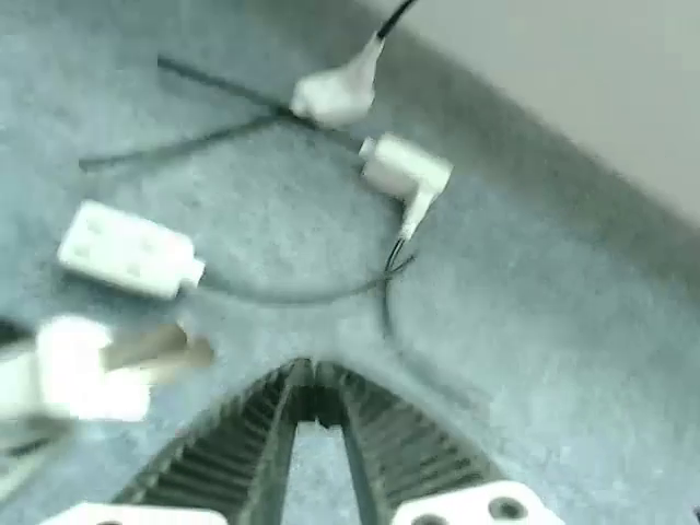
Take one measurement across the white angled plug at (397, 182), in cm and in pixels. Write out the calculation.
True size ≈ 5.2 cm
Opposite edges: (360, 157), (430, 205)
Apparent size = √((430 - 360)² + (205 - 157)²) = 85 px
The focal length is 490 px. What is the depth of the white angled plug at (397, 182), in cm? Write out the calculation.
Distance = focal length × true size / apparent size = 490 × 5.2 / 85 = 30.0 cm
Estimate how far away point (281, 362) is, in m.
0.231
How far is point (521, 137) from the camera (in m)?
0.360
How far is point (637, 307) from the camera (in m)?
0.334
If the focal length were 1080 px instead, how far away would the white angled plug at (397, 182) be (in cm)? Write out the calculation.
Distance = focal length × true size / apparent size = 1080 × 5.2 / 85 = 66.1 cm
